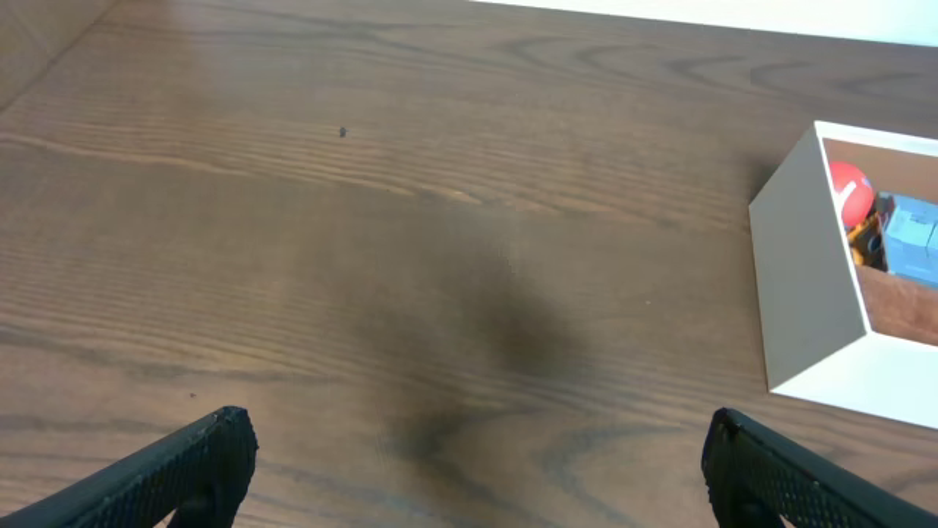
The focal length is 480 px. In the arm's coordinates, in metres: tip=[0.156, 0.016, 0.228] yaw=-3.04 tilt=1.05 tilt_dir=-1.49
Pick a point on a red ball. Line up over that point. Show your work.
Red ball: pixel (855, 195)
Where the gripper would land: below the image
Gap right in the image ≈ 0.293 m
Gap up in the image ≈ 0.217 m
Image right, in the arm's axes = (cos(yaw), sin(yaw)) = (cos(-3.04), sin(-3.04)) = (-0.995, -0.101)
Image up, in the arm's axes = (-sin(yaw), cos(yaw)) = (0.101, -0.995)
Move = gap right * image right + gap up * image up = 0.293 * (-0.995, -0.101) + 0.217 * (0.101, -0.995) = (-0.270, -0.246) m
Goal = tip + move = (0.156, 0.016) + (-0.270, -0.246) = (-0.114, -0.230) m
Distance to move = sqrt((-0.270)^2 + (-0.246)^2) = 0.365 m
Lined up before moving (within 0.02 m)? 0.365 >= 0.02, so no
